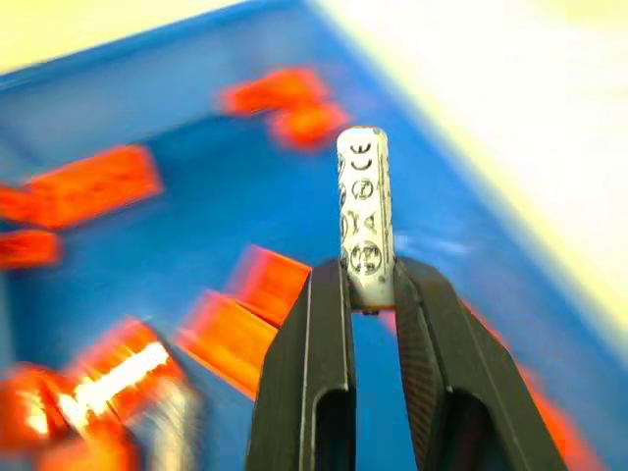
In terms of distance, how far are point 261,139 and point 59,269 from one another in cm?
13.0

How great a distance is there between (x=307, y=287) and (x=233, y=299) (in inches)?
4.33

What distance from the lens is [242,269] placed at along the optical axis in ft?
0.644

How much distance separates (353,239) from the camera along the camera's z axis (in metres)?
0.098

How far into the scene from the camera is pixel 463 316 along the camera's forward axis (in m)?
0.068

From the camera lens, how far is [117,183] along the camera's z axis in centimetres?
21.8

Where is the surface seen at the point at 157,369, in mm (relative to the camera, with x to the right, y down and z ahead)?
(-68, 60, 172)

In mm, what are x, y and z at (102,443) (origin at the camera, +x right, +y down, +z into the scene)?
(-83, 84, 155)

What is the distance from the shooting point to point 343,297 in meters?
0.077

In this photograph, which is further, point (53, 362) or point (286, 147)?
point (286, 147)

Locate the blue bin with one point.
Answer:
(197, 210)

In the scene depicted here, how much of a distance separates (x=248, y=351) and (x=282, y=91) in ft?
0.532

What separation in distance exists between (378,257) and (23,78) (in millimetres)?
206

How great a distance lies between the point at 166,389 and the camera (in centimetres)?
16.9

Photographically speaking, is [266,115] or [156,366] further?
[266,115]

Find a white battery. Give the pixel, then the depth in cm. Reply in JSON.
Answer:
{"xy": [363, 219], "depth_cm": 9.9}

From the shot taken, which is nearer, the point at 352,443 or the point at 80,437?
the point at 352,443

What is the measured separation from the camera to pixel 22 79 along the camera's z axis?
192 mm

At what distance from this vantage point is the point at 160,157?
9.00 inches
